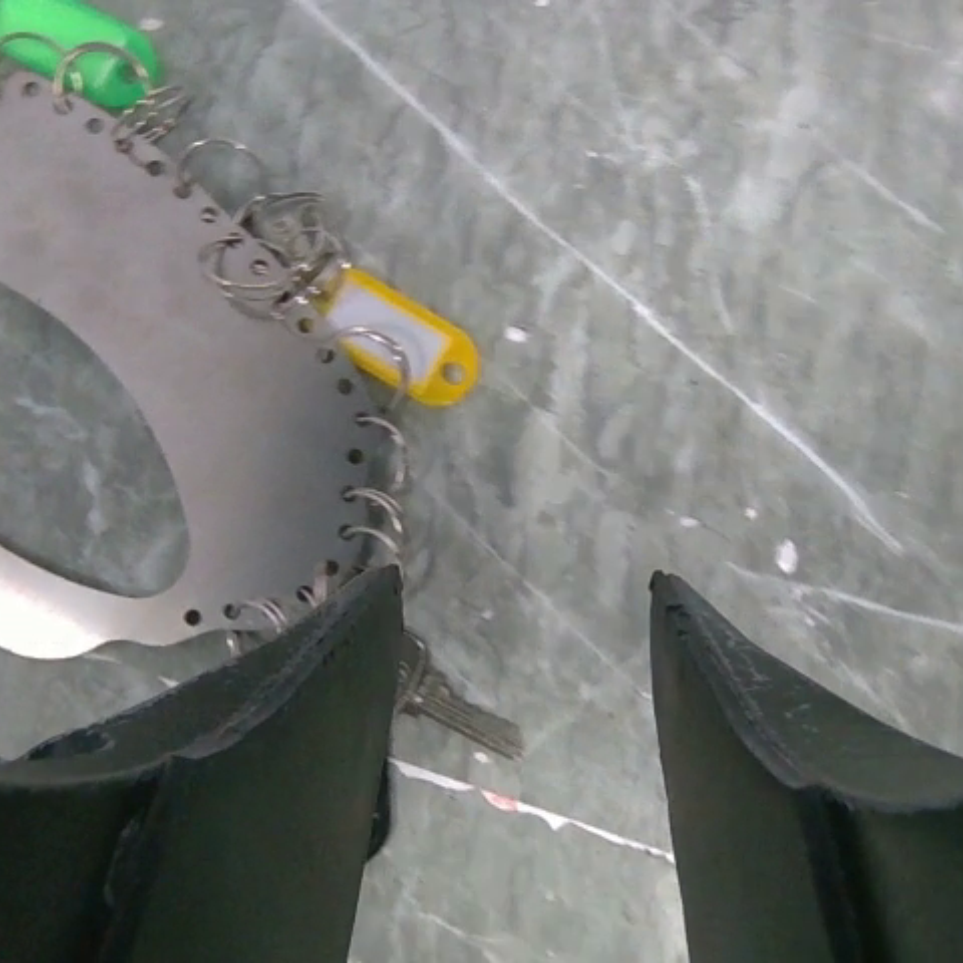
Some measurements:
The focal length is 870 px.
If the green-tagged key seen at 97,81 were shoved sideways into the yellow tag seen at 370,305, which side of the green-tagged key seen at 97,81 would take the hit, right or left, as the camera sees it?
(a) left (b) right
(b)

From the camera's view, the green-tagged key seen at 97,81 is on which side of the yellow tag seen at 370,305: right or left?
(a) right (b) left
(b)

